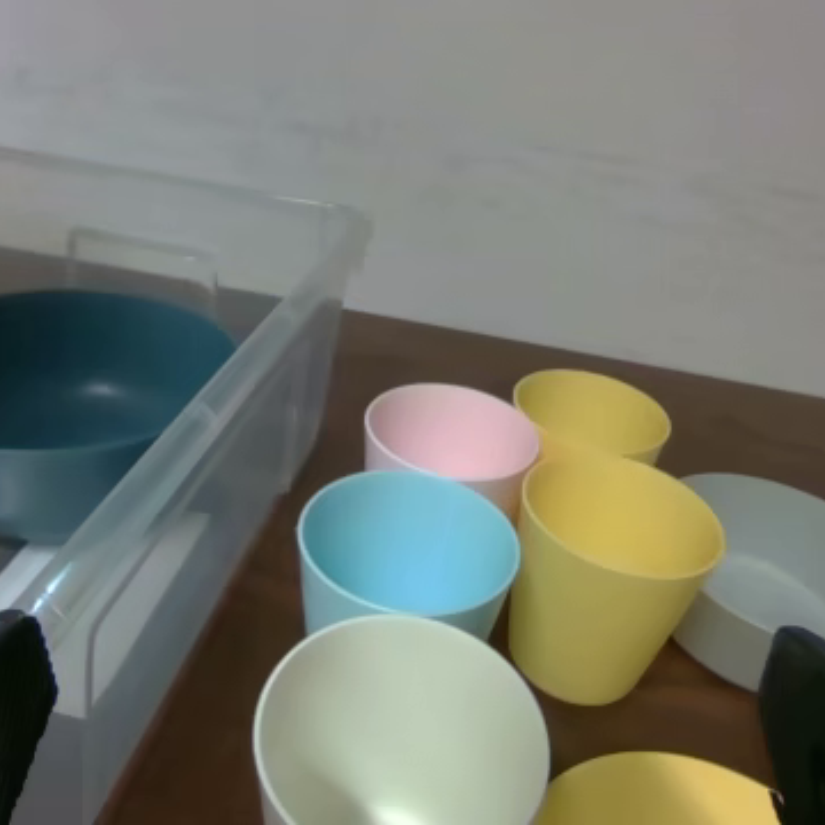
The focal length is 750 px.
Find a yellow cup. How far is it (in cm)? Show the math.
Pixel: (617, 525)
Edge pixels: (600, 704), (630, 461)
Apparent size = √((630 - 600)² + (704 - 461)²) = 245 px
Actual size ≈ 10.0 cm
Depth = focal length × actual size / apparent size = 750 × 10.0 / 245 = 30.6 cm
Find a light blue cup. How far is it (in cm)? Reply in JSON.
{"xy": [409, 541], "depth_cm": 29.6}
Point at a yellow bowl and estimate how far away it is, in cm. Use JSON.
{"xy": [633, 789], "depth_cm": 23.0}
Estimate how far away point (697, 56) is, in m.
0.49
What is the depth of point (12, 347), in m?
0.40
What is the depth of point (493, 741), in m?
0.21
